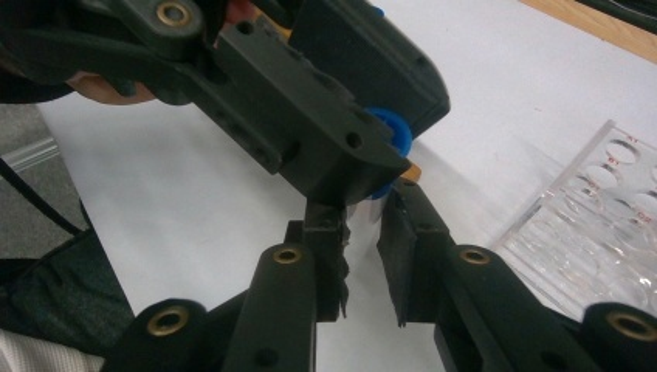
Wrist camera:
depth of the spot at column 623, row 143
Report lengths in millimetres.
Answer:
About 190 mm
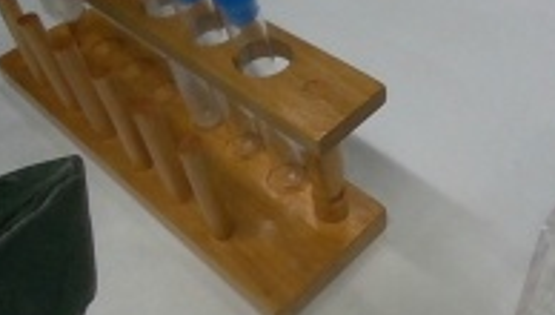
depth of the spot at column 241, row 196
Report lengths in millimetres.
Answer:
About 282 mm
